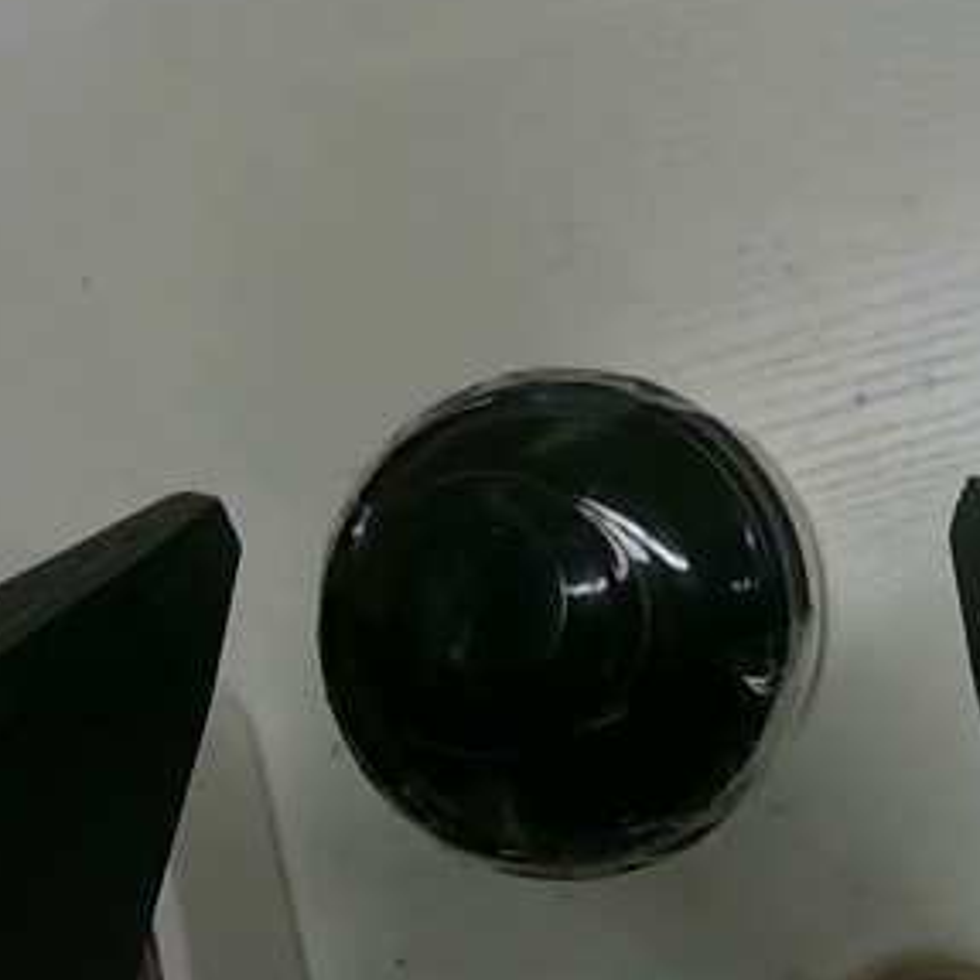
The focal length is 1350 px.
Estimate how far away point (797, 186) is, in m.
0.27
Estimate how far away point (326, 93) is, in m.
0.28
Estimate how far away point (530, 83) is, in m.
0.28
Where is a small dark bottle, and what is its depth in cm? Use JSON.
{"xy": [571, 571], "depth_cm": 11.8}
